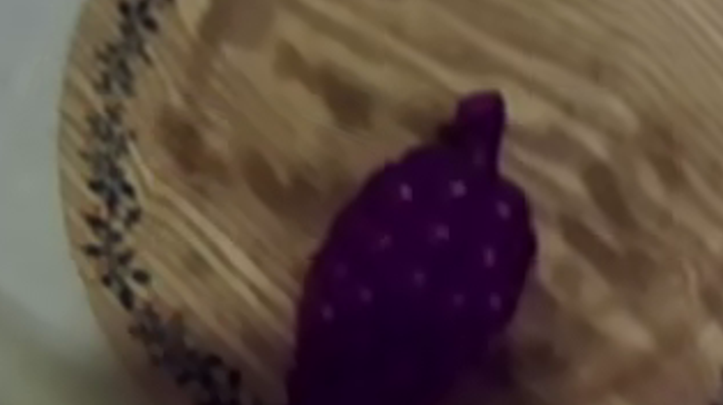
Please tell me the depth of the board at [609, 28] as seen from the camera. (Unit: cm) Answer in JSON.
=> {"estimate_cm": 33.3}
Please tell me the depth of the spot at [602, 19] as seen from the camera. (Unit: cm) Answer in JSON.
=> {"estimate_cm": 33.3}
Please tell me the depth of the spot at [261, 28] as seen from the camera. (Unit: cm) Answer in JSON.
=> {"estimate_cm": 35.6}
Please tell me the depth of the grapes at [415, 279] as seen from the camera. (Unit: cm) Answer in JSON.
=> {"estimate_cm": 32.8}
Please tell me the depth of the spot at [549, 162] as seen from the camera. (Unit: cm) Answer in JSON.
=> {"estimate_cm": 33.6}
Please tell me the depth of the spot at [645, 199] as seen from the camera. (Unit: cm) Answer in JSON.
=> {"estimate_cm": 33.0}
